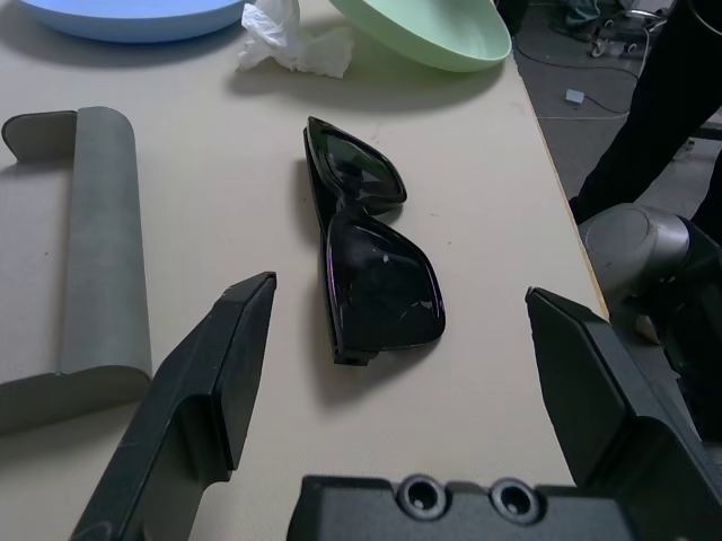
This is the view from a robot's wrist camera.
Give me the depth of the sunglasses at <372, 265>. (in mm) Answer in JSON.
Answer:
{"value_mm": 191}
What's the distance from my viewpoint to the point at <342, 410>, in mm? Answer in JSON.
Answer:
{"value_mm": 167}
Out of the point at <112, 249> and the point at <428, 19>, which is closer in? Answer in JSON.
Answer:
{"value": "point at <112, 249>"}
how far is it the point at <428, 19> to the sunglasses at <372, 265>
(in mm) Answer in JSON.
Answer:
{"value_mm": 306}
